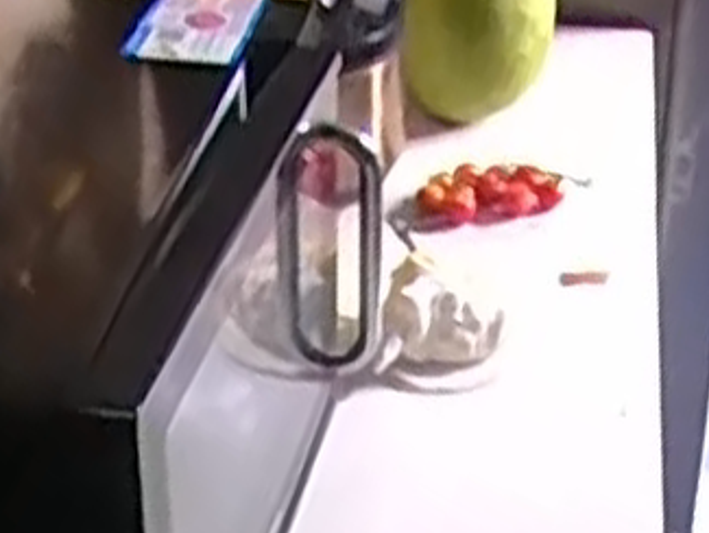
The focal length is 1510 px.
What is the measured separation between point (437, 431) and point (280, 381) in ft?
0.375

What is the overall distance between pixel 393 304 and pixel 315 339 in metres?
0.085

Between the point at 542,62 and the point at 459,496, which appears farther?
the point at 542,62

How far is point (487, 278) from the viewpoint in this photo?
3.698 feet

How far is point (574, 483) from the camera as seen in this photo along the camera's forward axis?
100.8 centimetres

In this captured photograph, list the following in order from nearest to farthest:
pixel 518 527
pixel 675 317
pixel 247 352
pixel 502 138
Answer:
pixel 518 527
pixel 247 352
pixel 502 138
pixel 675 317

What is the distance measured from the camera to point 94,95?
4.777 ft

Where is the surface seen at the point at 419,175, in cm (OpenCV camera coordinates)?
(5.8, -8.0, 133.0)

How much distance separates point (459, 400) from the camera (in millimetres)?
1052

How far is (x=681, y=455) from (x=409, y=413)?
865 millimetres

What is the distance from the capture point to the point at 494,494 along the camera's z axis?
100.2 centimetres

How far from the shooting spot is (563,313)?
1152 mm

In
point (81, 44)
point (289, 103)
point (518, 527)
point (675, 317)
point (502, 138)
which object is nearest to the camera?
point (289, 103)

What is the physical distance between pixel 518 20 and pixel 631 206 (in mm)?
198

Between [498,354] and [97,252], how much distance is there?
2.131ft

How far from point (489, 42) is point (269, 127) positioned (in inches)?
20.37

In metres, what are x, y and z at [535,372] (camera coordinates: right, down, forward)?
(0.129, 0.076, 1.070)

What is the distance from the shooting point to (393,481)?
100.6cm

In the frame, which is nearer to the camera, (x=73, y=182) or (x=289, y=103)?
(x=289, y=103)

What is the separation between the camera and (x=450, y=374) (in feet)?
3.462

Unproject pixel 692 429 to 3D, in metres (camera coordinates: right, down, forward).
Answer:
(0.419, 0.202, 1.845)

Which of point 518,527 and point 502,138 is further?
point 502,138

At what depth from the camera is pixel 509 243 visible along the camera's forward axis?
1.211 m
